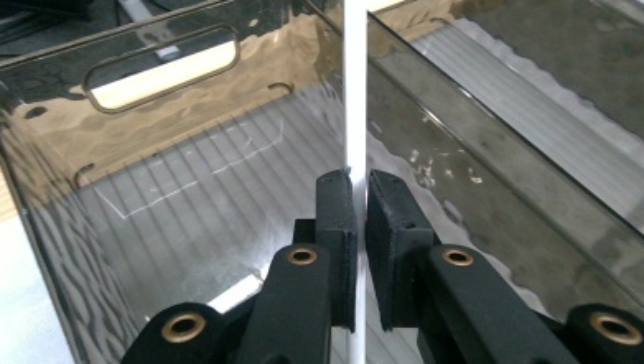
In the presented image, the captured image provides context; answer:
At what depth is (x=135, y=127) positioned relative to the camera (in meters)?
0.212

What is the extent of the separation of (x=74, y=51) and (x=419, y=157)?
0.559 ft

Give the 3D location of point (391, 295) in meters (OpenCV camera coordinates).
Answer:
(0.016, 0.025, 0.080)

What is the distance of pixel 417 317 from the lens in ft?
0.254

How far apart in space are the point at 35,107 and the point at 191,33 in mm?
83

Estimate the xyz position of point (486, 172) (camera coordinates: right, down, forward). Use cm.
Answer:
(6.9, -0.4, 14.9)

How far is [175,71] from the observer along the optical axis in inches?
7.97

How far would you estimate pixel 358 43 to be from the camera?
0.104m

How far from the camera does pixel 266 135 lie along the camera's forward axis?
0.237 metres

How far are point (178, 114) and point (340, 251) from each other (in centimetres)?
17.9

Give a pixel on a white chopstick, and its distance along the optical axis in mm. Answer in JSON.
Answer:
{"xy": [353, 88], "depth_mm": 107}

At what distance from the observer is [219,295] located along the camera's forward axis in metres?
0.184

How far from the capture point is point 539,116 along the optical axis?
27.5cm

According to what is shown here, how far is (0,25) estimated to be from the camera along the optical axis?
119.4cm

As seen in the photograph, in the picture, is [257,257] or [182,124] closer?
[257,257]

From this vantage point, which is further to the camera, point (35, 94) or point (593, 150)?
point (593, 150)

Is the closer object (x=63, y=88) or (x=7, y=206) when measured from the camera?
(x=63, y=88)

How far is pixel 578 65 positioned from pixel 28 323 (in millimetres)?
389
